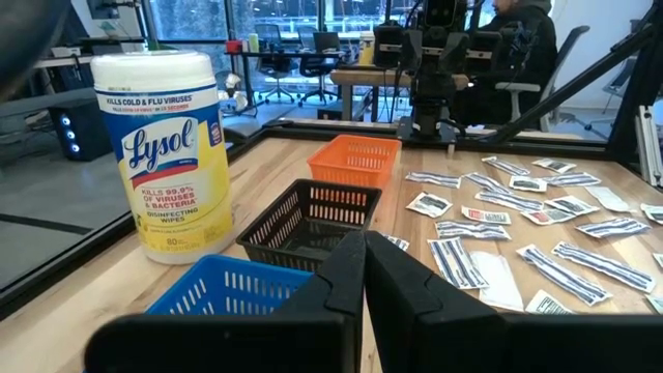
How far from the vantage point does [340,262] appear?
80 mm

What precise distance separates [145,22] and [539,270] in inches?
206.24

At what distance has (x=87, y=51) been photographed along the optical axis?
3614 millimetres

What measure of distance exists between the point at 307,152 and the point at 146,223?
410 mm

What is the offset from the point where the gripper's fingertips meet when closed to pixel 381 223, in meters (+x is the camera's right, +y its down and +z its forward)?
(0.055, 0.026, 0.349)

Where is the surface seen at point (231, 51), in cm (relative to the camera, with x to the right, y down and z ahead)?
(-145.8, -197.7, 476.7)

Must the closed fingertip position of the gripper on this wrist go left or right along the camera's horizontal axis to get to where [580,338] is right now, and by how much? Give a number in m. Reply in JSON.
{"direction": "right", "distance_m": 0.016}

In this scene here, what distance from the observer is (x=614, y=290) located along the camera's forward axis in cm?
33.4

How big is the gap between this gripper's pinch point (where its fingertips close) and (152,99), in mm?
274

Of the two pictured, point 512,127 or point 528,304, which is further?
point 512,127

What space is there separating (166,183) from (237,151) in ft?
1.229

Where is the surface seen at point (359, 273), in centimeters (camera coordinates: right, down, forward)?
(0.6, 1.9, 7.6)

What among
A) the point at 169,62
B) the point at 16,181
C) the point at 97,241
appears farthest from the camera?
the point at 16,181

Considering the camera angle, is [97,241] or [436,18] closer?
[97,241]

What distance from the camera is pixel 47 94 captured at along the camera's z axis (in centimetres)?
322.9

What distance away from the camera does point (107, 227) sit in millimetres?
423

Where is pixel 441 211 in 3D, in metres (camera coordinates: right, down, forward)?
(0.155, 0.032, 0.480)

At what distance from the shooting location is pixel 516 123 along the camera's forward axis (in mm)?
680

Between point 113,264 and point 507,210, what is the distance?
1.694ft

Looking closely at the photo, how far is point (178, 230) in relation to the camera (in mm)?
355

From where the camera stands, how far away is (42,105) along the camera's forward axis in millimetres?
3010

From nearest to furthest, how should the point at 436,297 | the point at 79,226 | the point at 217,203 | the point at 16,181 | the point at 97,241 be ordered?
the point at 436,297 < the point at 217,203 < the point at 97,241 < the point at 79,226 < the point at 16,181

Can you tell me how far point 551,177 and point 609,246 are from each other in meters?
0.213

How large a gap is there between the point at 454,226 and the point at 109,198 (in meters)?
2.765

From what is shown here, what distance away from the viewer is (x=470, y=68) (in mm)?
523

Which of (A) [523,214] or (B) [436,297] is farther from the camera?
(A) [523,214]

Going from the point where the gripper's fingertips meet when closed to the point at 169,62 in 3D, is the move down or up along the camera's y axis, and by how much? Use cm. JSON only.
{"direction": "up", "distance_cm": 13.3}
